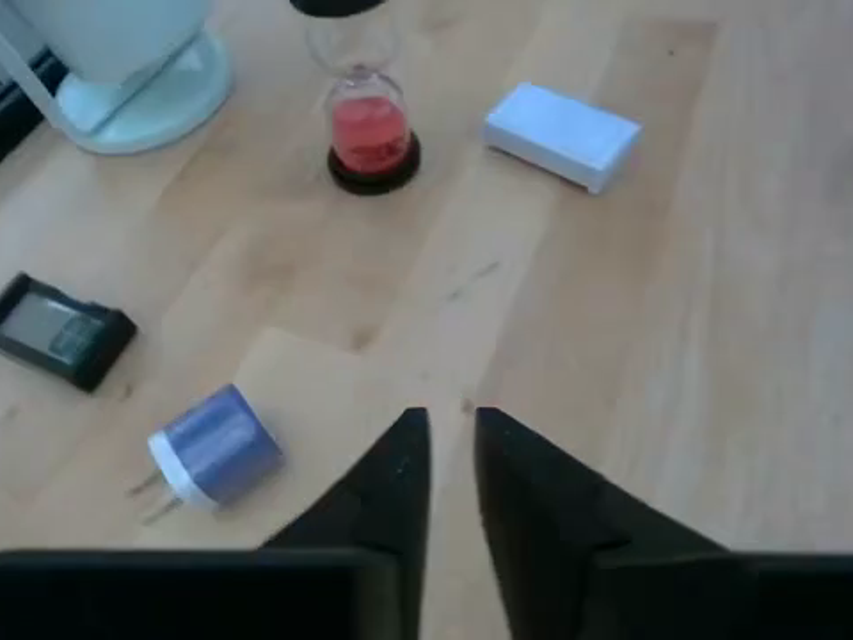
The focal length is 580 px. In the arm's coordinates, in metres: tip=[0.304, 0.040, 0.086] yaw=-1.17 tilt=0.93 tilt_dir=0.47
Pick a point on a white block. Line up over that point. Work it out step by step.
White block: at (573, 139)
Where the gripper would land: (451, 541)
Gap right in the image: about 0.061 m
Gap up in the image: about 0.163 m
Image right, in the arm's axes = (cos(yaw), sin(yaw)) = (cos(-1.17), sin(-1.17)) = (0.390, -0.921)
Image up, in the arm's axes = (-sin(yaw), cos(yaw)) = (0.921, 0.390)
Move = gap right * image right + gap up * image up = 0.061 * (0.390, -0.921) + 0.163 * (0.921, 0.390) = (0.174, 0.007) m
Goal = tip + move = (0.304, 0.040) + (0.174, 0.007) = (0.478, 0.047) m
Length of the move = sqrt(0.174^2 + 0.007^2) = 0.174 m
Lined up to begin with (within 0.02 m)? 0.174 >= 0.02, so no
